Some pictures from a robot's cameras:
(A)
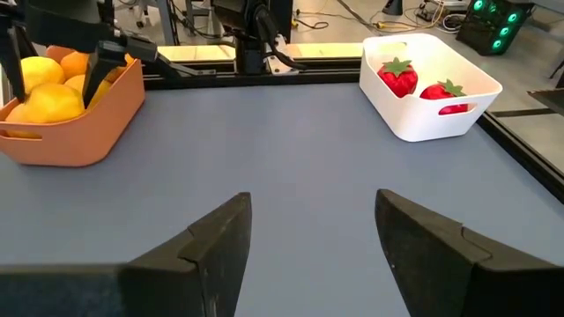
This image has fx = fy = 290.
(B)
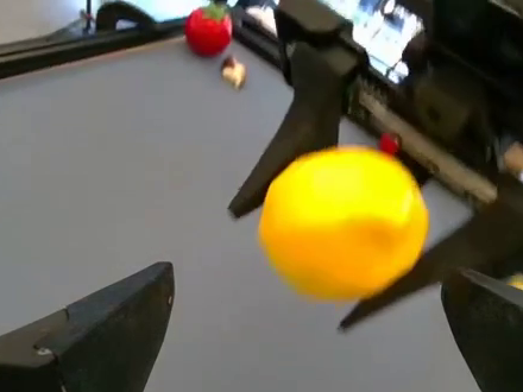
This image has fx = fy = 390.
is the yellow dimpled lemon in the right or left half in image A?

left

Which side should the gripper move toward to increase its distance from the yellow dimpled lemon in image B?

left

